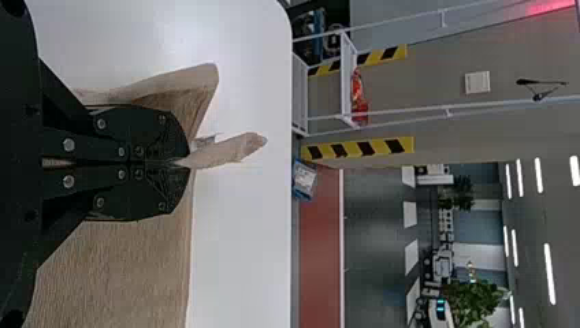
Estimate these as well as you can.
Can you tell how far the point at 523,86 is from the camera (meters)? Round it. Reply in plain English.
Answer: The depth of the point at 523,86 is 1.59 m.
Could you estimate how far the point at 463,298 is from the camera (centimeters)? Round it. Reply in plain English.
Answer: From where the picture was taken, the point at 463,298 is about 751 cm away.
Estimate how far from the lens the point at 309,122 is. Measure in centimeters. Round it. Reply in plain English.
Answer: The depth of the point at 309,122 is 219 cm.
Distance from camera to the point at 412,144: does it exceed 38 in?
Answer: yes
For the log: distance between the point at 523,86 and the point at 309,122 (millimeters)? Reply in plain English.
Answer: Going straight from the point at 523,86 to the point at 309,122 covers 1274 mm.
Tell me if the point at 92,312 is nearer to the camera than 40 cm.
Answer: yes
